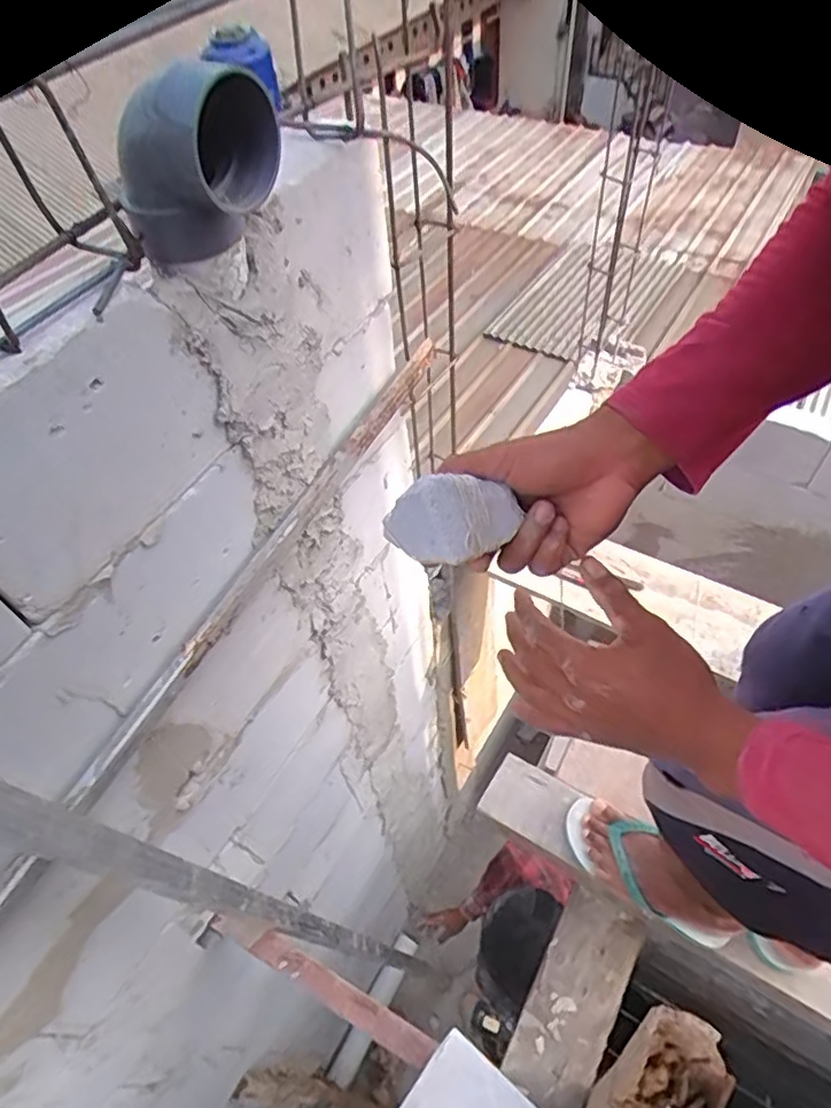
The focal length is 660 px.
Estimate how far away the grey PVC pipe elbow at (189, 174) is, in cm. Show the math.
Edges: (198, 58), (198, 262)
Real span ≈ 16.8 cm
Apparent span = 262 - 58 = 204 px
Depth = focal length · real span / apparent span = 660 · 16.8 / 204 = 54.4 cm
